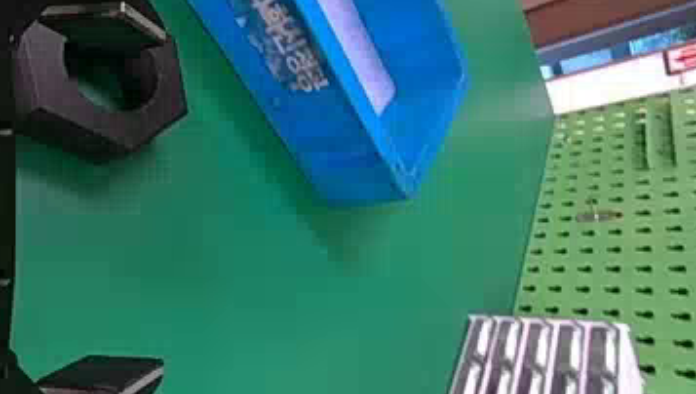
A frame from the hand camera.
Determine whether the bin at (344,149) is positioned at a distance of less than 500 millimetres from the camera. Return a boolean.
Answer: True
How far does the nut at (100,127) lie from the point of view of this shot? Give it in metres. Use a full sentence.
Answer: In this image, the depth of the nut at (100,127) is roughly 0.237 metres.
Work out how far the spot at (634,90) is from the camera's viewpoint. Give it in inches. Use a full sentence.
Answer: The z-distance from the camera to the spot at (634,90) is 51.5 inches.
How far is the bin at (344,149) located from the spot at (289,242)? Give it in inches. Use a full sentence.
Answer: From the bin at (344,149) to the spot at (289,242) it is 4.1 inches.
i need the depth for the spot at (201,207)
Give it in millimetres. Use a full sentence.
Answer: From where the picture was taken, the spot at (201,207) is about 336 millimetres away.
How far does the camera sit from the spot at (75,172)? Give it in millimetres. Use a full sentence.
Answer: The depth of the spot at (75,172) is 271 millimetres.
